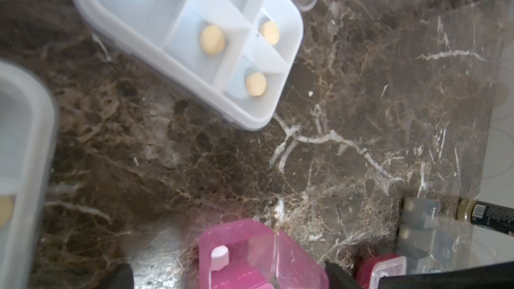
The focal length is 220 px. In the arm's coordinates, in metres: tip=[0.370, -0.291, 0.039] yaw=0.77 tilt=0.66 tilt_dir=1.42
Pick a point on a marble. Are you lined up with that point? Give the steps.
Marble: at (375, 133)
Going straight down, the gripper lands at: (210, 259)
Offset right in the picture ≈ 0.172 m
Offset up in the picture ≈ 0.061 m
Picture right, in the arm's axes = (cos(yaw), sin(yaw)) = (cos(0.77), sin(0.77)) = (0.718, 0.696)
Picture up, in the arm's axes = (-sin(yaw), cos(yaw)) = (-0.696, 0.718)
Move = offset right · picture right + offset up · picture up = 0.172 · (0.718, 0.696) + 0.061 · (-0.696, 0.718) = (0.081, 0.164) m
New position = tip + move = (0.370, -0.291) + (0.081, 0.164) = (0.451, -0.127) m
Length of the move = √(0.081² + 0.164²) = 0.183 m
Lined up (within 0.02 m)? 0.183 ≥ 0.02, so no
